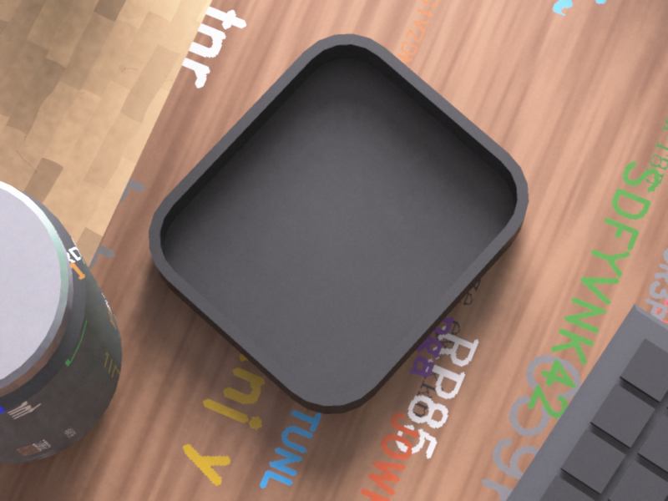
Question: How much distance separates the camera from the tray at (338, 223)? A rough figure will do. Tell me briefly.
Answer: Looks like 752 mm.

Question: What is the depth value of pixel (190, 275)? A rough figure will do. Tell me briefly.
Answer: The camera is 748 mm from pixel (190, 275).

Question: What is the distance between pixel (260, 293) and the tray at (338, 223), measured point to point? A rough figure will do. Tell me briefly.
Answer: 38 mm

